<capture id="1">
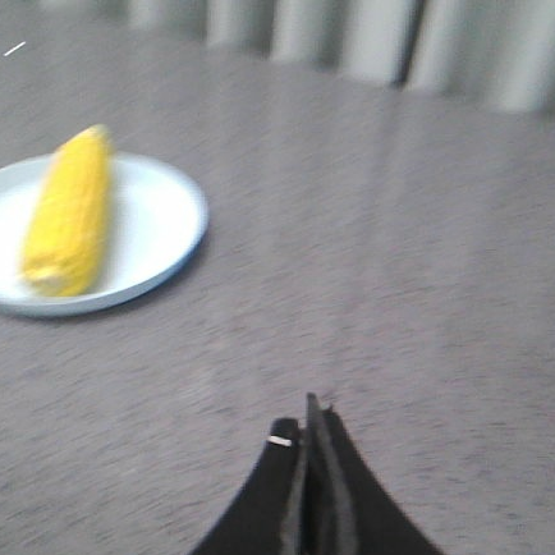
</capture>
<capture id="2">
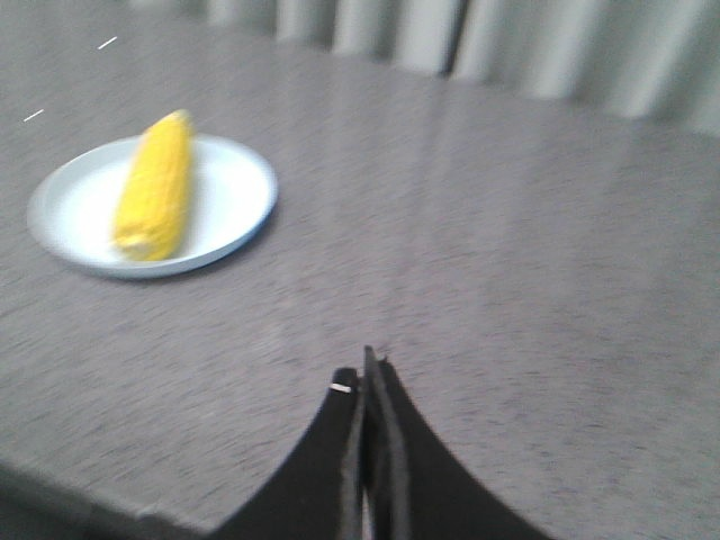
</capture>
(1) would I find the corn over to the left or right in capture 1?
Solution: left
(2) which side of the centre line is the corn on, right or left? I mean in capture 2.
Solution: left
